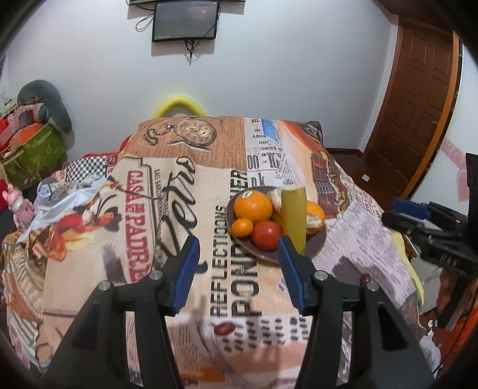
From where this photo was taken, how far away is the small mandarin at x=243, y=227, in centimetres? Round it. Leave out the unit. 27
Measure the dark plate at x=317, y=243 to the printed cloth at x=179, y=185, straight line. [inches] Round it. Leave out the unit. 11
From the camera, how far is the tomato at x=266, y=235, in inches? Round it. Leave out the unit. 10
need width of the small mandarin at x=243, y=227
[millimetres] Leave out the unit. 34
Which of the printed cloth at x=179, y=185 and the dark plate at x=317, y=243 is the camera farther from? printed cloth
